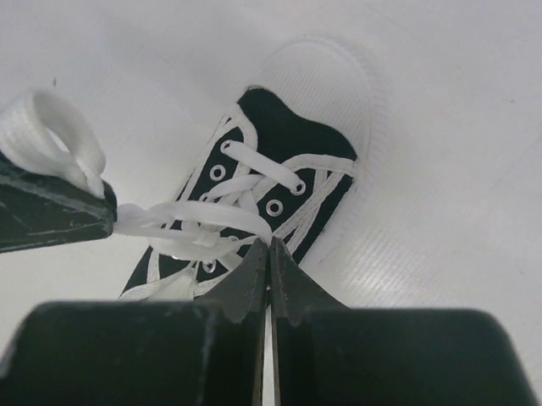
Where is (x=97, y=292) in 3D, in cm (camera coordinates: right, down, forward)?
(-12.8, 6.2, 24.0)

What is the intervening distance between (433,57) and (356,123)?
8.0 cm

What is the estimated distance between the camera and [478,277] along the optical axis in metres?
0.202

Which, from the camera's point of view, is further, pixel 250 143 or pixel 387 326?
pixel 250 143

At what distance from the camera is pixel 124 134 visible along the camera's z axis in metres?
0.235

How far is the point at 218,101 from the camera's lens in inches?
8.86

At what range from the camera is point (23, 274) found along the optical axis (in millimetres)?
250

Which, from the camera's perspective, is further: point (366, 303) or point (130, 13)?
point (130, 13)

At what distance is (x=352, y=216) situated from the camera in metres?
0.213

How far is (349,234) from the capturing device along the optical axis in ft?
0.701

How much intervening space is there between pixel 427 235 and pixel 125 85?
0.230 meters

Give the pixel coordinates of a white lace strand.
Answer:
(216, 211)

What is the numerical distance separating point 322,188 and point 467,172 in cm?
9.9

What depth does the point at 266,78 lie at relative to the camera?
0.593ft

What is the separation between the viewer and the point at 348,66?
0.576 feet

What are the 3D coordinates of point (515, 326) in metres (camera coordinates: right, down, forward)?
(0.149, 0.073, 0.200)

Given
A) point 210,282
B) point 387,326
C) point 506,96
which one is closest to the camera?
point 387,326

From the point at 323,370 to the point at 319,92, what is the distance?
0.168 metres
